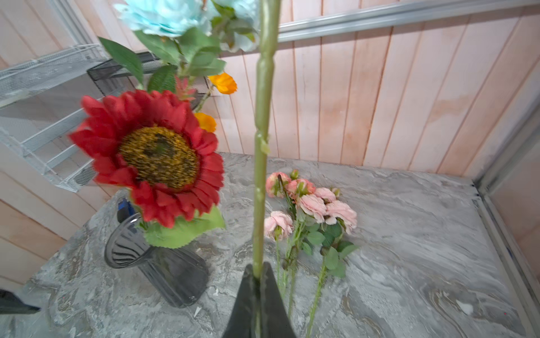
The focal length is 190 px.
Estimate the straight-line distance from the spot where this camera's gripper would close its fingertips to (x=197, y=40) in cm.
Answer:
18.1

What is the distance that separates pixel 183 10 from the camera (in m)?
0.156

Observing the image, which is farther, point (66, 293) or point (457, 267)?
point (66, 293)

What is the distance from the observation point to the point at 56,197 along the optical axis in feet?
2.108

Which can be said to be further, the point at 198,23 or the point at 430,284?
the point at 430,284

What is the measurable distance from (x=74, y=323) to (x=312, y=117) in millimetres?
775

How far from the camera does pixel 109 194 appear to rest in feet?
2.614

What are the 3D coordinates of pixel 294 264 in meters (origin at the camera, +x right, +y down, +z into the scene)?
(0.083, 0.213, 0.440)

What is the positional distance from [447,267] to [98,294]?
80.3 centimetres

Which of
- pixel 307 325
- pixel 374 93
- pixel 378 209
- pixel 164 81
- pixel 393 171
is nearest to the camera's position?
pixel 164 81

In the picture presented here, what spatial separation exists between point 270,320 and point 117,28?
2.773 ft

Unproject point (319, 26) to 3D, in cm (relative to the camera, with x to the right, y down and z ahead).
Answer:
(13.4, -28.5, 41.3)

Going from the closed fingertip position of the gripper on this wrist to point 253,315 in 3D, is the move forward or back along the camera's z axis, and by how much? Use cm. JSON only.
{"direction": "back", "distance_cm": 3.1}

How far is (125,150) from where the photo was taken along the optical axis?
12.5cm

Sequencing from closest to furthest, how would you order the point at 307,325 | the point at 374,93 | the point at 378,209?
the point at 307,325
the point at 374,93
the point at 378,209

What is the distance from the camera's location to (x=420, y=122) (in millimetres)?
461

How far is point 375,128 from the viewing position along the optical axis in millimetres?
510

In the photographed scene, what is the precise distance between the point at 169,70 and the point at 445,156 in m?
0.650

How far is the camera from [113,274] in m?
0.514

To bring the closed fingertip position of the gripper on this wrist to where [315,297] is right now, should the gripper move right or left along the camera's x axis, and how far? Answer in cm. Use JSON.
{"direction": "right", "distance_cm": 11.4}

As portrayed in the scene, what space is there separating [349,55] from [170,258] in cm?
54.8

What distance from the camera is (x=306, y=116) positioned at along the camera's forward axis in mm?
566

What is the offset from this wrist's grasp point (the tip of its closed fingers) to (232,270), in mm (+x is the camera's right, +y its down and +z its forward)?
(-65, 186, 364)

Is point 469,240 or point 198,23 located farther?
point 469,240

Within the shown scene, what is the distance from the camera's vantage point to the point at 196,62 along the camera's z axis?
182 mm

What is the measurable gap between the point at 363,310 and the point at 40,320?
754 millimetres

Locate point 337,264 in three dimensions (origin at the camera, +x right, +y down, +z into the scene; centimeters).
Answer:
(16.9, 19.4, 40.2)
